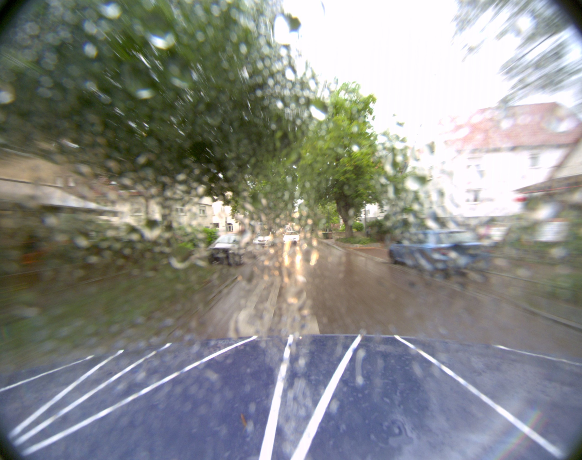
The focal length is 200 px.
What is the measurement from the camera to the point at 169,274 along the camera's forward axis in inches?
216

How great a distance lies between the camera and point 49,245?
26.2ft

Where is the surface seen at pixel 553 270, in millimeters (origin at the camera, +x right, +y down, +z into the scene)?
(8637, 1244, 6748)

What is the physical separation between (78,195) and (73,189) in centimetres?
119

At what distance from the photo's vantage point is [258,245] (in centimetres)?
1806

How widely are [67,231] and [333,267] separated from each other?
40.8 ft

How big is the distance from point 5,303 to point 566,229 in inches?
563

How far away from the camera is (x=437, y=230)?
17.5 meters

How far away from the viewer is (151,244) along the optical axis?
7.90 metres

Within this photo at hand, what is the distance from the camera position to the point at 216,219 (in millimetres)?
40721

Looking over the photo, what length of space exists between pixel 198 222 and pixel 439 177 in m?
24.7

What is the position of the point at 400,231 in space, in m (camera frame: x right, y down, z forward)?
(8.96, -0.09, 16.95)

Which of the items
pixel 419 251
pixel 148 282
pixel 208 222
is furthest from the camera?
pixel 208 222

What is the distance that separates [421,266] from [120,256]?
40.5 ft

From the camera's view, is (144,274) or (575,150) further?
(575,150)

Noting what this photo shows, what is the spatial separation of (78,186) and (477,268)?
29.4 m

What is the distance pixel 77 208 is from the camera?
7.54 meters

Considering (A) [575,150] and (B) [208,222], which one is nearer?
(A) [575,150]

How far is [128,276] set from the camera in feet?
18.1

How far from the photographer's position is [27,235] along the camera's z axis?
344 inches

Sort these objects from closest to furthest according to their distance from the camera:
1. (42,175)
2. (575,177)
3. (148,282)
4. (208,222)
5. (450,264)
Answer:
(148,282) → (450,264) → (42,175) → (575,177) → (208,222)

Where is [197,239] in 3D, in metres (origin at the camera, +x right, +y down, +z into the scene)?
(-8.34, 0.65, 17.92)

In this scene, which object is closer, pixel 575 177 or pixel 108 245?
pixel 108 245
